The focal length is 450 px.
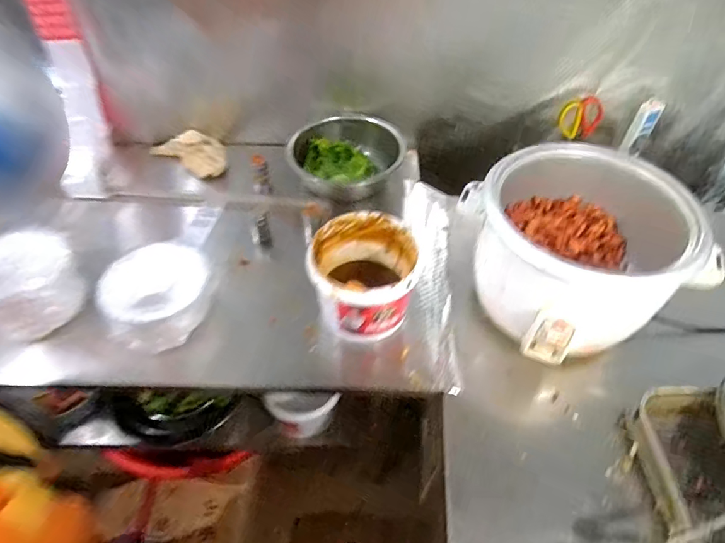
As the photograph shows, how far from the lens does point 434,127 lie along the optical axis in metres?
1.12

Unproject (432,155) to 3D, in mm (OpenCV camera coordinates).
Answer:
(177, -293, 1144)

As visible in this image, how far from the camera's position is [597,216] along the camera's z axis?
2.658 ft

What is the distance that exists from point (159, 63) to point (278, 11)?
30.0cm

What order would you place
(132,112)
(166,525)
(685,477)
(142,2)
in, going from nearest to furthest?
(685,477), (142,2), (132,112), (166,525)

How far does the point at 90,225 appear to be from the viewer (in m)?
1.03

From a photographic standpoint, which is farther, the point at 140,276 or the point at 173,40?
the point at 173,40

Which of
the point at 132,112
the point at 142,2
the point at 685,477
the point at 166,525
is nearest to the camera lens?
the point at 685,477

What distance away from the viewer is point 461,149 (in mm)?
1123

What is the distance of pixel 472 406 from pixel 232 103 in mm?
902

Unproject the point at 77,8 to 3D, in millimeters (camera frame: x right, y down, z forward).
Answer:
(-518, -479, 827)

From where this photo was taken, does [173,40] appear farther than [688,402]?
Yes

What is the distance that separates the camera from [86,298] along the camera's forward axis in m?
0.83

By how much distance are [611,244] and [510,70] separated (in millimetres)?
475

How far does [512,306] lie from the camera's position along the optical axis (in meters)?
0.71

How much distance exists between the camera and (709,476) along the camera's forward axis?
2.161ft

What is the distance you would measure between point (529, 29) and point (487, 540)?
97.0cm

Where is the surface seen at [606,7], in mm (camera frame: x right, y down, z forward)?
(479, -519, 893)

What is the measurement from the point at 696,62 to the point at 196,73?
110.2 cm

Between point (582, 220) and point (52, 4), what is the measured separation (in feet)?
3.32

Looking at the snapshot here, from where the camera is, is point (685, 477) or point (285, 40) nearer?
point (685, 477)

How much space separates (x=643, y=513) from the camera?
64.7 centimetres

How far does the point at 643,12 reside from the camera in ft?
2.87
